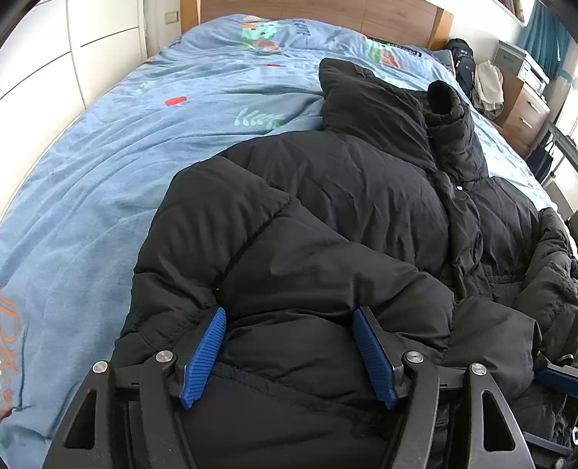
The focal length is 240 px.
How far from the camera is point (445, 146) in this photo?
223mm

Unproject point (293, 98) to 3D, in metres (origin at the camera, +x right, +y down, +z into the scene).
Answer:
(0.007, -0.233, 0.357)

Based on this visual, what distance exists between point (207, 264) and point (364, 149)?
16.6 centimetres

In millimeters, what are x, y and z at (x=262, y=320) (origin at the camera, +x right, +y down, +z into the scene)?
(-13, 40, 105)

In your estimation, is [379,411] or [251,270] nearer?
[379,411]

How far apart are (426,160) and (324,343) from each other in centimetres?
22.4

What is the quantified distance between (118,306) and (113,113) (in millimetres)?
421

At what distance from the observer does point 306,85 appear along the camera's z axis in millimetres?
417

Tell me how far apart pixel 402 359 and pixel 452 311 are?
0.240ft

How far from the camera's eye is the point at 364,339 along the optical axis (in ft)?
0.284

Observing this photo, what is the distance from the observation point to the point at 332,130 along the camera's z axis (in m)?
0.252

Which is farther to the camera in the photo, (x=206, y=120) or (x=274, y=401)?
(x=206, y=120)

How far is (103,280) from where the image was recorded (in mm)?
154

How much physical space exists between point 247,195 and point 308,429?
0.376 ft

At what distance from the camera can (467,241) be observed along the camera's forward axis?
0.521 ft

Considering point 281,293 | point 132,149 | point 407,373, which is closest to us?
point 407,373

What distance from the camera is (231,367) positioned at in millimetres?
82

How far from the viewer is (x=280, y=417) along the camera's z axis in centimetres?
6.4

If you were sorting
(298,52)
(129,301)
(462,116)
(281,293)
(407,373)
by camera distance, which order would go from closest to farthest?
(407,373) → (281,293) → (129,301) → (462,116) → (298,52)

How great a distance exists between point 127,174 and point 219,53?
657 mm

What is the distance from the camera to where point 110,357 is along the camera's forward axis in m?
0.121

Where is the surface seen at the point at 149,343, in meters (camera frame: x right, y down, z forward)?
(-0.064, 0.049, 0.086)

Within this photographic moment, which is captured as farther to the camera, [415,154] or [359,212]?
[415,154]
